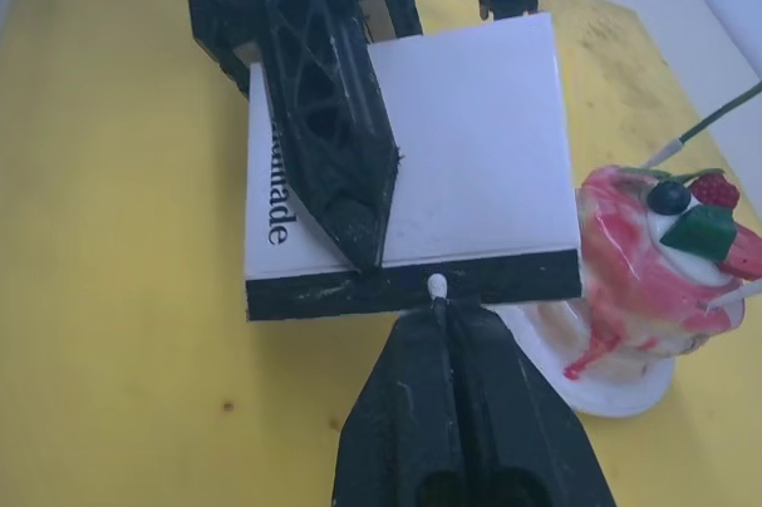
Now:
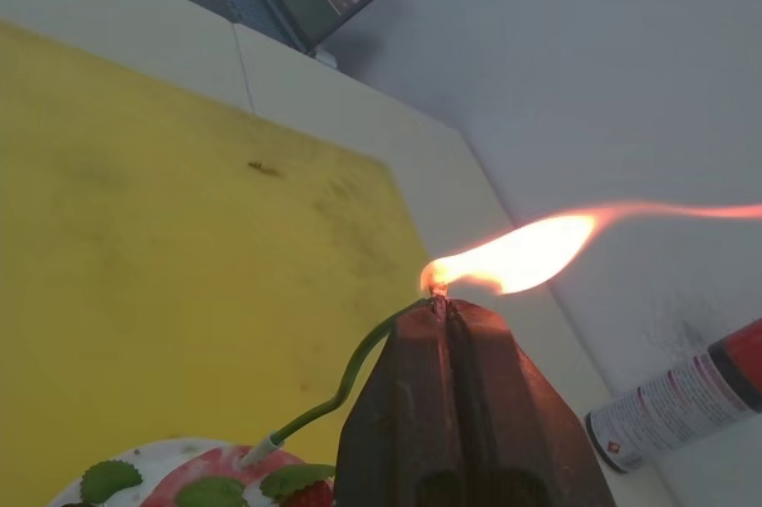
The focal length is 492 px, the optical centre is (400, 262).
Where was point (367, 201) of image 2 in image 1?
[624, 44]
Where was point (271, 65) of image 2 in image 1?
out of view
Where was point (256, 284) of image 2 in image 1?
hidden
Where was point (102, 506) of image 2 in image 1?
hidden
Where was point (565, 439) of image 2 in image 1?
on the gripper
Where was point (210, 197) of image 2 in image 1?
hidden
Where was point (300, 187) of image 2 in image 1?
[568, 28]
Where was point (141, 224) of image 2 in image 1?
hidden
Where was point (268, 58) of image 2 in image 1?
out of view
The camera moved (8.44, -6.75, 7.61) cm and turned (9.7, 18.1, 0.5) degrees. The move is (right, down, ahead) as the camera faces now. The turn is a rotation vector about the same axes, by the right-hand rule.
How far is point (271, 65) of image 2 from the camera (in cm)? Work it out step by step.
Match in image 1: out of view, so can't triangulate
Estimated depth ≈ 54.9 cm
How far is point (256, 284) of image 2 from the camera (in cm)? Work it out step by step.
Match in image 1: hidden, so can't triangulate
Estimated depth ≈ 31.1 cm
